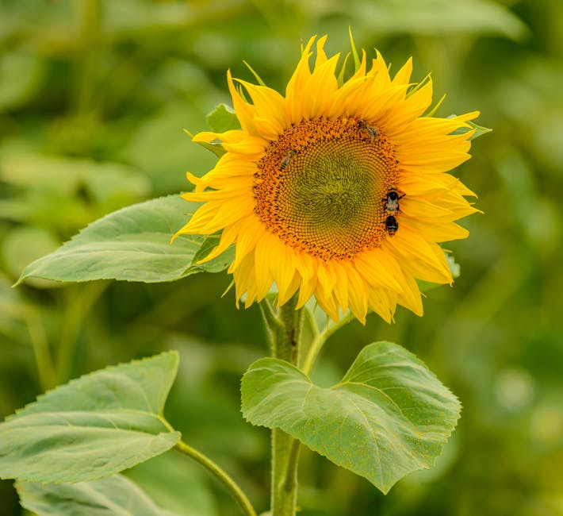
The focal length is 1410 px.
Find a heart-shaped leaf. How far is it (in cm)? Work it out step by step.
Position in the image: (358, 412)
Edge pixels: (243, 394), (453, 426)
Size in the image = √((453 - 243)² + (426 - 394)²) = 212 px
Physical size ≈ 13.8 cm
Distance = focal length · physical size / size in the image = 1410 · 13.8 / 212 = 91.8 cm
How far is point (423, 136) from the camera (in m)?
0.941
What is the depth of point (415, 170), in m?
0.961
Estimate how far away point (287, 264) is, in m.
0.942
